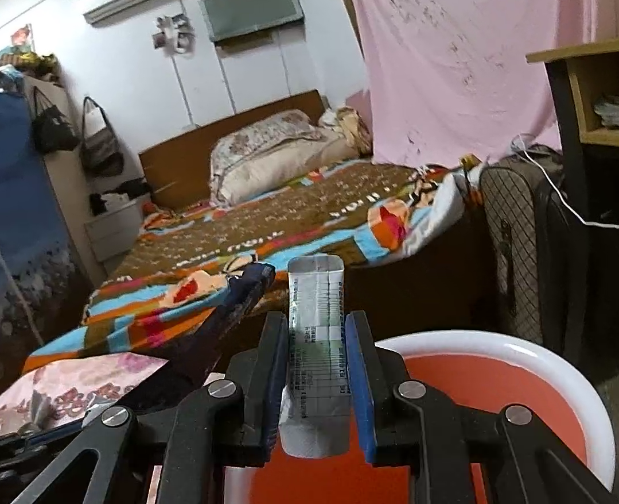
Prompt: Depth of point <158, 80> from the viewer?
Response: 223 cm

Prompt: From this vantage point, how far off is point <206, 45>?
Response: 224 cm

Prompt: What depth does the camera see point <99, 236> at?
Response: 200 cm

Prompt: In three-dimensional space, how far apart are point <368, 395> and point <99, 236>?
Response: 236 cm

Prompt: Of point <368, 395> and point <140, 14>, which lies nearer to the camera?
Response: point <368, 395>

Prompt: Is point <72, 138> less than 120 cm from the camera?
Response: nope

